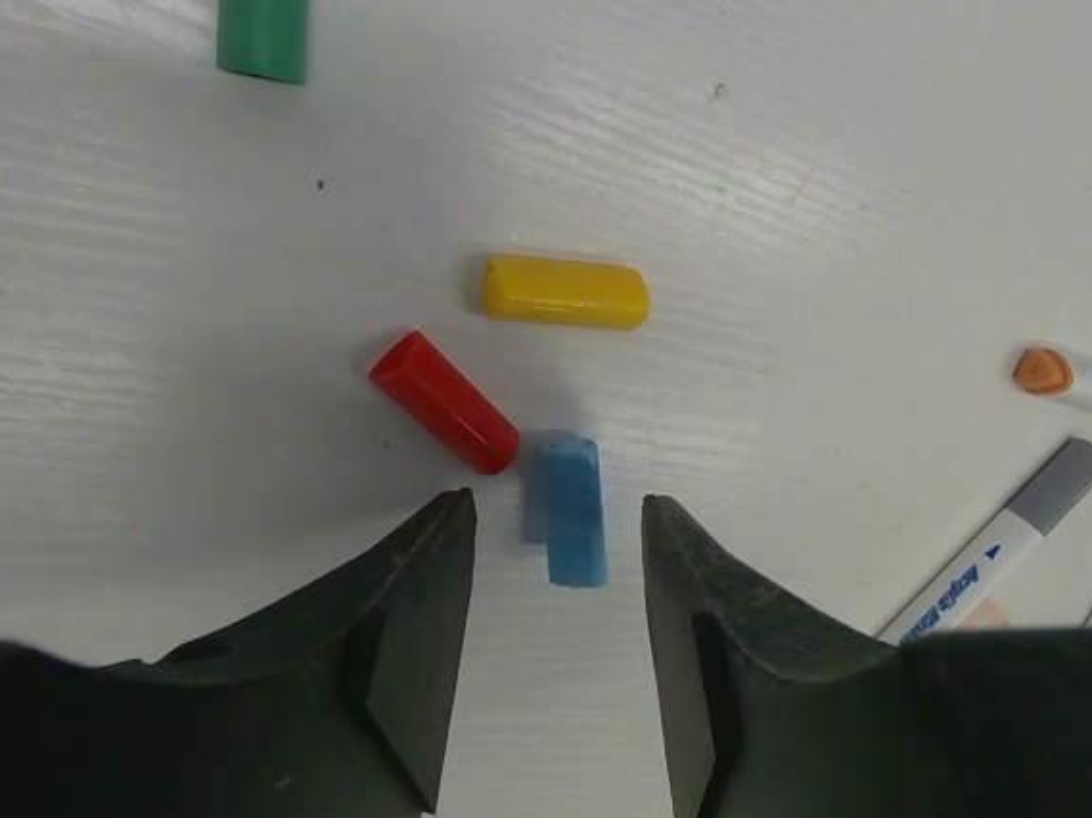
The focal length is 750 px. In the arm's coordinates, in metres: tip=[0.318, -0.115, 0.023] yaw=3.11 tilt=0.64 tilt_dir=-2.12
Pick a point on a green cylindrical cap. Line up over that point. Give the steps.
Green cylindrical cap: pixel (265, 18)
Going straight down, the gripper lands at: (542, 487)
Gap right in the picture ≈ -0.043 m
Gap up in the picture ≈ 0.086 m
Picture right, in the arm's axes = (cos(yaw), sin(yaw)) = (cos(3.11), sin(3.11)) = (-1.000, 0.032)
Picture up, in the arm's axes = (-sin(yaw), cos(yaw)) = (-0.032, -1.000)
Move = gap right · picture right + gap up · picture up = -0.043 · (-1.000, 0.032) + 0.086 · (-0.032, -1.000) = (0.040, -0.087) m
Target = tip + move = (0.318, -0.115) + (0.040, -0.087) = (0.358, -0.202) m
Length of the move = √(0.040² + (-0.087)²) = 0.096 m
Already lined up (within 0.02 m)? 0.096 ≥ 0.02, so no
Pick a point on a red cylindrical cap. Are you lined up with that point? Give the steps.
Red cylindrical cap: pixel (443, 401)
Going straight down, the gripper lands at: (542, 487)
Gap right in the picture ≈ -0.020 m
Gap up in the picture ≈ 0.022 m
Picture right, in the arm's axes = (cos(yaw), sin(yaw)) = (cos(3.11), sin(3.11)) = (-1.000, 0.032)
Picture up, in the arm's axes = (-sin(yaw), cos(yaw)) = (-0.032, -1.000)
Move = gap right · picture right + gap up · picture up = -0.020 · (-1.000, 0.032) + 0.022 · (-0.032, -1.000) = (0.019, -0.023) m
Target = tip + move = (0.318, -0.115) + (0.019, -0.023) = (0.337, -0.138) m
Length of the move = √(0.019² + (-0.023)²) = 0.030 m
Lined up (within 0.02 m)? 0.030 ≥ 0.02, so no
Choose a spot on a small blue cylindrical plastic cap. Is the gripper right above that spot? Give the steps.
Small blue cylindrical plastic cap: pixel (571, 510)
Going straight down, the gripper lands at: (542, 487)
Gap right in the picture ≈ 0.006 m
Gap up in the picture ≈ -0.006 m
Picture right, in the arm's axes = (cos(yaw), sin(yaw)) = (cos(3.11), sin(3.11)) = (-1.000, 0.032)
Picture up, in the arm's axes = (-sin(yaw), cos(yaw)) = (-0.032, -1.000)
Move = gap right · picture right + gap up · picture up = 0.006 · (-1.000, 0.032) + (-0.006) · (-0.032, -1.000) = (-0.006, 0.006) m
Target = tip + move = (0.318, -0.115) + (-0.006, 0.006) = (0.312, -0.109) m
Length of the move = √((-0.006)² + 0.006²) = 0.008 m
Lined up (within 0.02 m)? 0.008 < 0.02, so yes
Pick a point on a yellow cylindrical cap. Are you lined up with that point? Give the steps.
Yellow cylindrical cap: pixel (564, 292)
Going straight down, the gripper lands at: (542, 487)
Gap right in the picture ≈ 0.004 m
Gap up in the picture ≈ 0.041 m
Picture right, in the arm's axes = (cos(yaw), sin(yaw)) = (cos(3.11), sin(3.11)) = (-1.000, 0.032)
Picture up, in the arm's axes = (-sin(yaw), cos(yaw)) = (-0.032, -1.000)
Move = gap right · picture right + gap up · picture up = 0.004 · (-1.000, 0.032) + 0.041 · (-0.032, -1.000) = (-0.005, -0.041) m
Target = tip + move = (0.318, -0.115) + (-0.005, -0.041) = (0.313, -0.156) m
Length of the move = √((-0.005)² + (-0.041)²) = 0.041 m
Lined up (within 0.02 m)? 0.041 ≥ 0.02, so no
